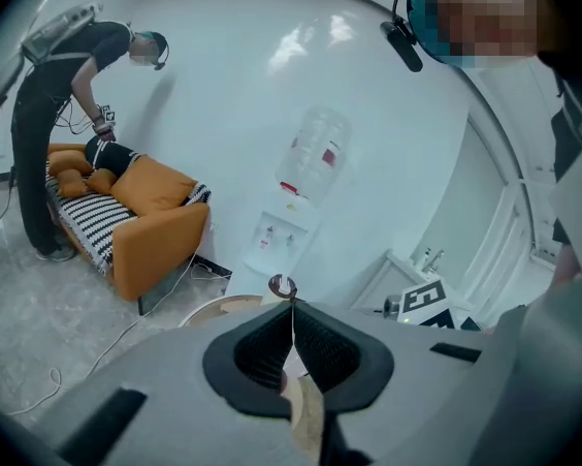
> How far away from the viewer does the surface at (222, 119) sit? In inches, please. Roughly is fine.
Depth: 33in.
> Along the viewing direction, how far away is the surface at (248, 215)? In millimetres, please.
Roughly 1054mm.
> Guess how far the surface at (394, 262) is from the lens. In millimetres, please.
About 1010mm.
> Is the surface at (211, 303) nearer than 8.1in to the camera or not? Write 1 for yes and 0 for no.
0
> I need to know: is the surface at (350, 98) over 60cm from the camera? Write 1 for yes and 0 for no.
1
